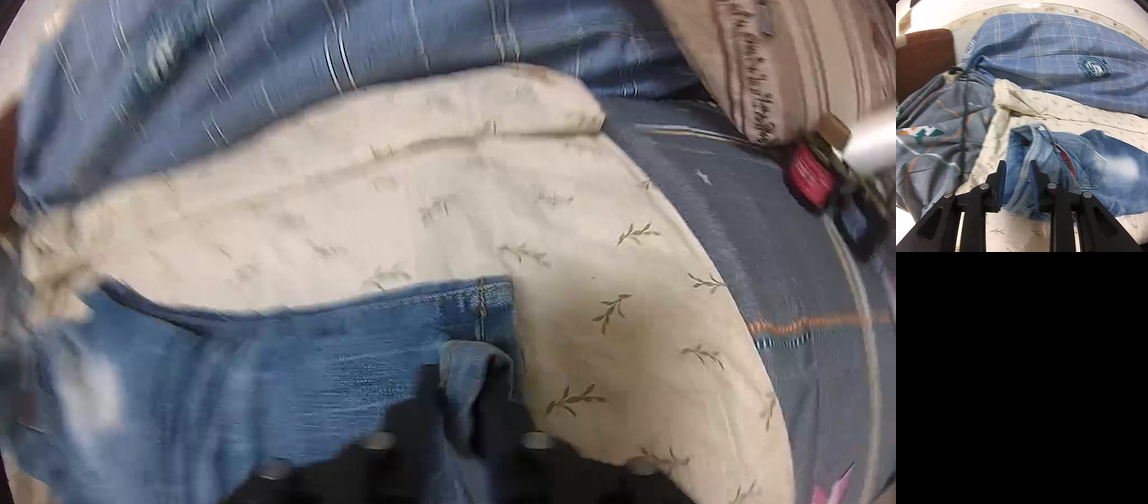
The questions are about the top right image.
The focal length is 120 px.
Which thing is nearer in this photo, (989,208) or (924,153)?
(989,208)

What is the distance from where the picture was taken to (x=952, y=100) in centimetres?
31.2

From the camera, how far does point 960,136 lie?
0.834ft

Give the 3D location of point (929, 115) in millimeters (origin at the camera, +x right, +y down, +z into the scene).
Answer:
(-233, -30, 235)

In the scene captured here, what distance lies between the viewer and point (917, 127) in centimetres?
19.1

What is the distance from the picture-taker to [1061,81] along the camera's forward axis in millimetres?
418

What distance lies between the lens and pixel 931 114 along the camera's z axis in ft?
0.787

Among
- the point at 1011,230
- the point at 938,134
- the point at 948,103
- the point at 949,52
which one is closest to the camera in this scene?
the point at 1011,230

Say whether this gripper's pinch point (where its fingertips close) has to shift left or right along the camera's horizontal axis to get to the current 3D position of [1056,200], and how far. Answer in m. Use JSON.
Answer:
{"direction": "right", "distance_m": 0.029}

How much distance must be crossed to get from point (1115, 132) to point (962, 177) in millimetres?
484

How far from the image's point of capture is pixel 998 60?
0.433m

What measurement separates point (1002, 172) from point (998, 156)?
18.2cm

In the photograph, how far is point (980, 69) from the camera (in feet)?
1.491

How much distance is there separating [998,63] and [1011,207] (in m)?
0.466

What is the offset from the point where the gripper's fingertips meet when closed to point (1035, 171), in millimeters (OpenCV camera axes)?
(19, -2, -29)

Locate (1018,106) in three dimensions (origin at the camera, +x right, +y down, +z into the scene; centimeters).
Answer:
(-1.0, -6.4, 37.6)

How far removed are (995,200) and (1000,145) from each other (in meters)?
0.242

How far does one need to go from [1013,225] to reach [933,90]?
44.7 centimetres

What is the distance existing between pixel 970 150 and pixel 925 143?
111mm

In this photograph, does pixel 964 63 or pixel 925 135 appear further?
pixel 964 63

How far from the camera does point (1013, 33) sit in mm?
381

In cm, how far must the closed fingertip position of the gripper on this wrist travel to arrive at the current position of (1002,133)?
21.1

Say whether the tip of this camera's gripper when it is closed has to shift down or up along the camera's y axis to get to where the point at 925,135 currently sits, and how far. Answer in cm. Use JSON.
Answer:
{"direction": "up", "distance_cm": 2.6}

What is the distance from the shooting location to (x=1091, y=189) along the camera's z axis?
18.2 cm

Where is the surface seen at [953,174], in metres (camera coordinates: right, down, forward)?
(-0.132, 0.093, 0.189)

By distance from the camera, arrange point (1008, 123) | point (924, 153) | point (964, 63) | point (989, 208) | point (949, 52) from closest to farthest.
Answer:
point (989, 208)
point (924, 153)
point (1008, 123)
point (964, 63)
point (949, 52)

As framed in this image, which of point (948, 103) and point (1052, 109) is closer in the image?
point (948, 103)
